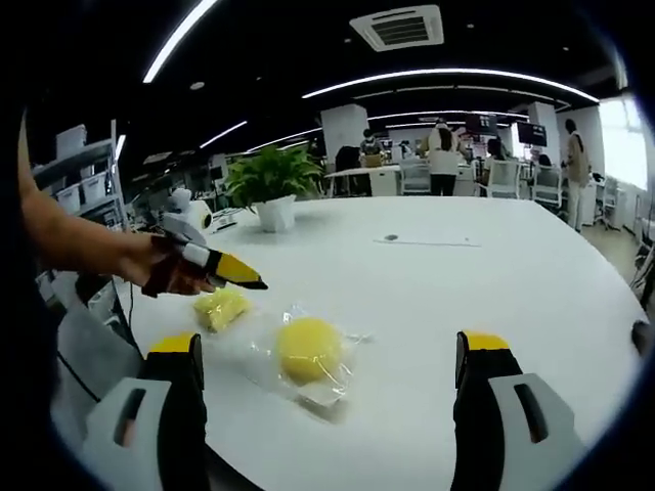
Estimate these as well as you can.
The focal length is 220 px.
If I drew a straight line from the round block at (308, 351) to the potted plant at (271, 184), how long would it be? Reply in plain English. Roughly 25.0 inches in a straight line.
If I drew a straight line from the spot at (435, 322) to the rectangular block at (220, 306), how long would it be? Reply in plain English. Roughly 13.7 inches in a straight line.
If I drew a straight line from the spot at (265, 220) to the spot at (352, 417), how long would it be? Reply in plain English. Roughly 29.3 inches in a straight line.
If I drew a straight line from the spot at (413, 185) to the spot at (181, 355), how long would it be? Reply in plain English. Roughly 130.6 inches in a straight line.
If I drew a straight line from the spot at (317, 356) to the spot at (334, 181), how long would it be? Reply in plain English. Roughly 151.2 inches in a straight line.
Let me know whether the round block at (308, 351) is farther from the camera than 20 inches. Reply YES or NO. NO.
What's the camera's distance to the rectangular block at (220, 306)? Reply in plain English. 13.0 inches from the camera.
